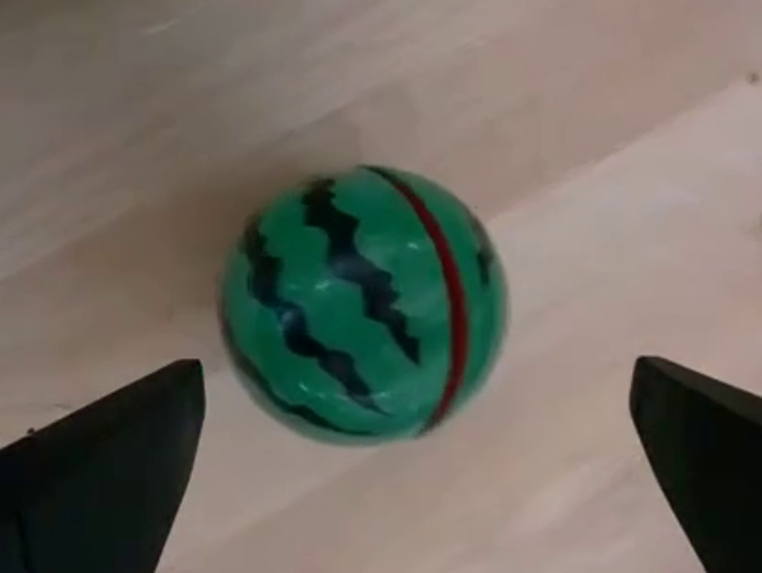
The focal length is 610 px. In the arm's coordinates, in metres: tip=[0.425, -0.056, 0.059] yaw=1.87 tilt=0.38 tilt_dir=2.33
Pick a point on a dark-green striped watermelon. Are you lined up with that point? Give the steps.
Dark-green striped watermelon: at (365, 305)
Where the gripper would land: (413, 380)
Gap right in the picture ≈ -0.008 m
Gap up in the picture ≈ 0.014 m
Picture right, in the arm's axes = (cos(yaw), sin(yaw)) = (cos(1.87), sin(1.87)) = (-0.295, 0.956)
Picture up, in the arm's axes = (-sin(yaw), cos(yaw)) = (-0.956, -0.295)
Move = gap right · picture right + gap up · picture up = -0.008 · (-0.295, 0.956) + 0.014 · (-0.956, -0.295) = (-0.011, -0.012) m
Goal = tip + move = (0.425, -0.056) + (-0.011, -0.012) = (0.414, -0.068) m
Distance to move = √((-0.011)² + (-0.012)²) = 0.016 m
Lined up (within 0.02 m)? 0.016 < 0.02, so yes
